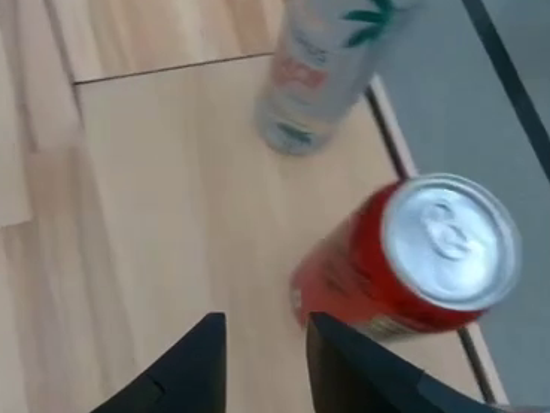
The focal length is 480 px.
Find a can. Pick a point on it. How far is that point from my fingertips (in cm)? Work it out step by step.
Where the fingertips would meet: pixel (272, 330), depth ≈ 10.9 cm
Can: pixel (413, 267), depth ≈ 17.9 cm
Ahead = object depth - fingertip depth = 17.9 - 10.9 = 7.0 cm
Right of the fingertips ≈ 5.9 cm
Down from the fingertips ≈ -1.1 cm
Distance = √(ahead² + right² + down²) = √(7.0² + 5.9² + (-1.1)²) = 9.2 cm
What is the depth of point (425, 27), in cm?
154.4
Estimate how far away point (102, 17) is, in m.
0.397
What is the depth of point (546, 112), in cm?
149.7
